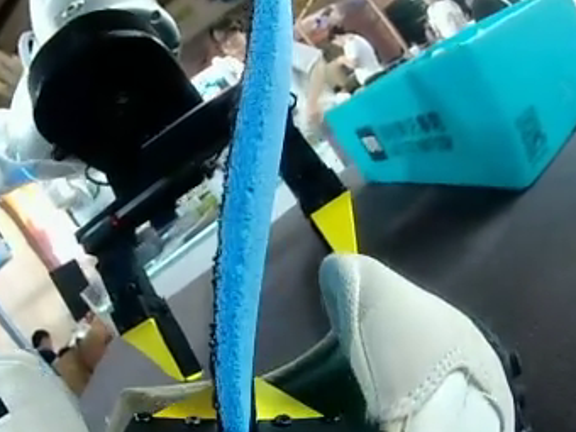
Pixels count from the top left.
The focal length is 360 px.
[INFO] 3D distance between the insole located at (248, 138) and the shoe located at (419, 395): 0.07 metres
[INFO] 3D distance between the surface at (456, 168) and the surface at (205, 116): 0.30 metres
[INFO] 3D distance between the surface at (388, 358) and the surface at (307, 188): 0.09 metres
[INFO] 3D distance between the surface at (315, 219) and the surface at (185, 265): 1.11 metres
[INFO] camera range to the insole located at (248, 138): 0.06 metres
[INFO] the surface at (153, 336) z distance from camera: 0.15 metres
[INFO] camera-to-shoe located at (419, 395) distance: 0.07 metres
